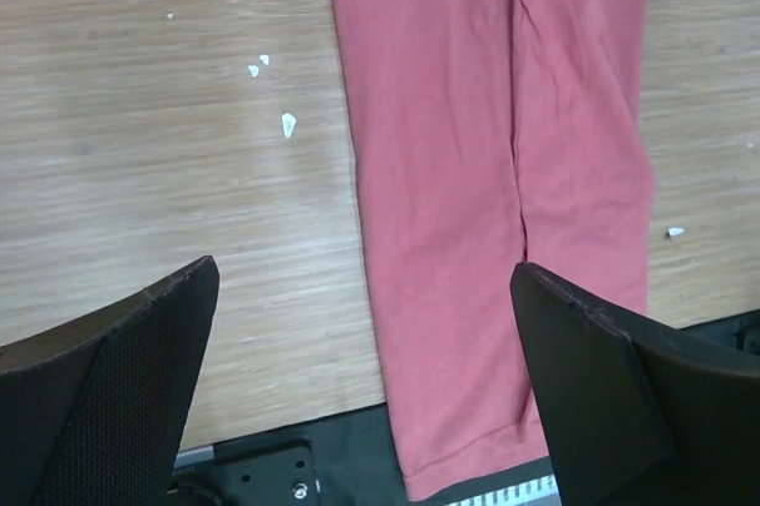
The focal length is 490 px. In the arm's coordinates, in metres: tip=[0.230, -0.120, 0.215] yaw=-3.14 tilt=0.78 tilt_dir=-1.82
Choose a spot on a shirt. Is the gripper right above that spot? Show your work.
Shirt: at (442, 331)
Going straight down, the gripper lands at: (302, 197)
Offset right in the image ~ 0.109 m
Offset up in the image ~ -0.109 m
Image right, in the arm's axes = (cos(yaw), sin(yaw)) = (cos(-3.14), sin(-3.14)) = (-1.000, -0.002)
Image up, in the arm's axes = (-sin(yaw), cos(yaw)) = (0.002, -1.000)
Move = offset right * image right + offset up * image up = 0.109 * (-1.000, -0.002) + (-0.109) * (0.002, -1.000) = (-0.109, 0.109) m
Goal = tip + move = (0.230, -0.120) + (-0.109, 0.109) = (0.121, -0.011) m
Length of the move = sqrt((-0.109)**2 + 0.109**2) = 0.154 m
Lined up (within 0.02 m)? 0.154 >= 0.02, so no
